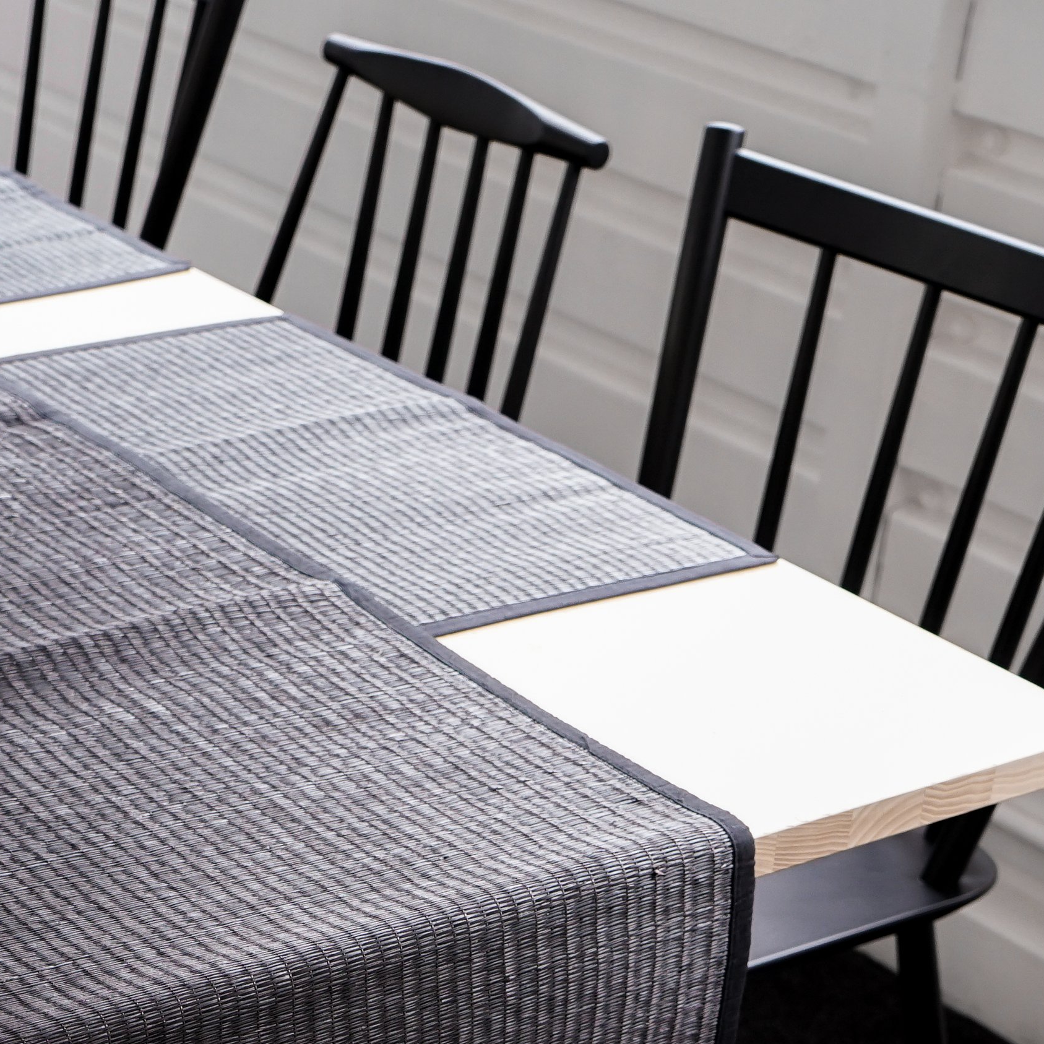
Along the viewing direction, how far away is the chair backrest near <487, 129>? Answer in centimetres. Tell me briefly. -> Estimated at 308 centimeters.
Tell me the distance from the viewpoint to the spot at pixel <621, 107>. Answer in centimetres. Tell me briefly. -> 371 centimeters.
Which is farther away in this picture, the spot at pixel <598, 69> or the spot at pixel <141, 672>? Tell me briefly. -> the spot at pixel <598, 69>
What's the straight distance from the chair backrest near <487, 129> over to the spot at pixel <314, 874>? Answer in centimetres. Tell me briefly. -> Approximately 119 centimeters.
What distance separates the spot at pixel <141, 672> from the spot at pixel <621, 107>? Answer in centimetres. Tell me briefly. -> 165 centimeters
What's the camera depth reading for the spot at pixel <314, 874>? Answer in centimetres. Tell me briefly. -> Looks like 210 centimeters.
